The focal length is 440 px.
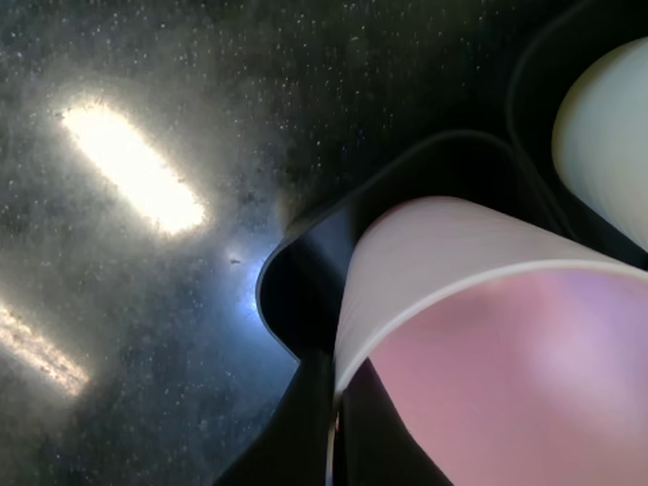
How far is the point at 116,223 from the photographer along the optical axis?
163 millimetres

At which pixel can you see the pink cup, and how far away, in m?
[524, 353], 0.130 m

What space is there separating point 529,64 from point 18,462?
27.0 centimetres

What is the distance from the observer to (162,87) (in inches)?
5.86

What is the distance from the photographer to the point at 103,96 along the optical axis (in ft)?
0.486

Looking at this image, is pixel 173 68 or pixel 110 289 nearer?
pixel 173 68

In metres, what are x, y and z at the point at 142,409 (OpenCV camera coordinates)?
(-0.080, 0.074, 0.190)

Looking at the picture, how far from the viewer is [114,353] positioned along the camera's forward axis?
0.180m

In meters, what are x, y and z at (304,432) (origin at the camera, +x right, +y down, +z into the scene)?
(-0.003, 0.029, 0.066)

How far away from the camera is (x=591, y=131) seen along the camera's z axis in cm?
13.4

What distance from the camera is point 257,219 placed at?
167mm

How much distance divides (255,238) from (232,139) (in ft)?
0.125

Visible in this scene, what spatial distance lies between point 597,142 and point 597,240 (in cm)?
5.3

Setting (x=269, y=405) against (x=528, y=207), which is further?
(x=269, y=405)

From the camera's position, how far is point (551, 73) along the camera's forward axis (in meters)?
0.157

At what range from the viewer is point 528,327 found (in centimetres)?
13.3

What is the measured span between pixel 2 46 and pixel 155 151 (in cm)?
5.8
